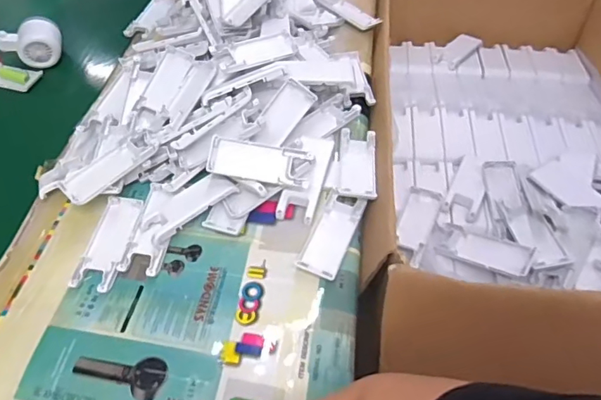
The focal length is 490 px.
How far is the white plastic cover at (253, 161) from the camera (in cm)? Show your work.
Edges: (212, 143), (313, 161)
Physical size ≈ 10.5 cm
Size in pixels = √((313 − 212)² + (161 − 143)²) = 103 px
Depth = focal length × physical size ÷ size in pixels = 490 × 10.5 ÷ 103 = 50.0 cm
